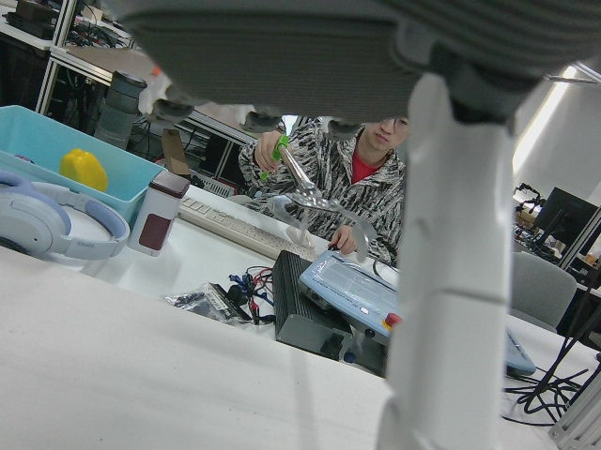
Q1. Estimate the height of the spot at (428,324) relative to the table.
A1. It's 11.9 inches up.

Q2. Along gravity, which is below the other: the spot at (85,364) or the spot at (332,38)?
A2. The spot at (85,364) is lower.

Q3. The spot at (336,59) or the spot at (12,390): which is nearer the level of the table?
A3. The spot at (12,390) is lower.

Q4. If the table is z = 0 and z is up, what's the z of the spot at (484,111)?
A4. Its height is 13.4 inches.

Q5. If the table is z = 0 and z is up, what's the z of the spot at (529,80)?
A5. Its height is 13.7 inches.

